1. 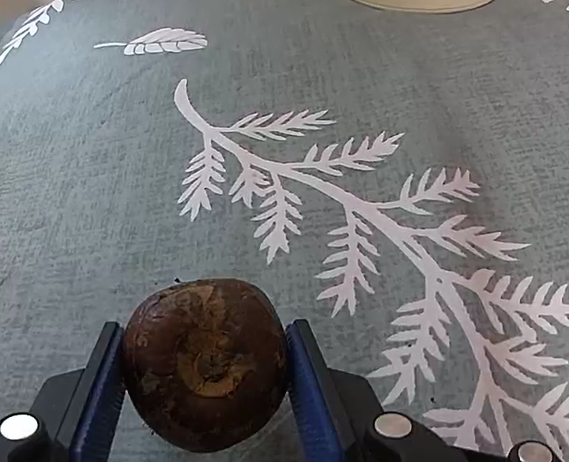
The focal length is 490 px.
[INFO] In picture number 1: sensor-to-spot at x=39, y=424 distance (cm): 7
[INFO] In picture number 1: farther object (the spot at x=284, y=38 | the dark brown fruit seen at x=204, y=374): spot at x=284, y=38
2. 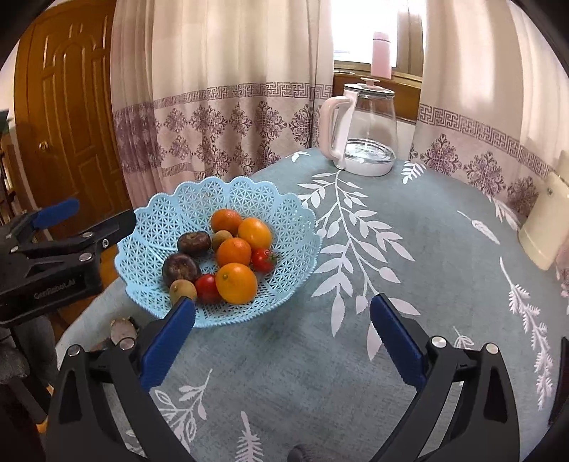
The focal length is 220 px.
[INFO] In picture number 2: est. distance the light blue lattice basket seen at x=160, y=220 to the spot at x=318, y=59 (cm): 62
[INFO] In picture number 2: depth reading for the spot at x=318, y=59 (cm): 49
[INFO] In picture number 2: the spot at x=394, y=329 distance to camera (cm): 9
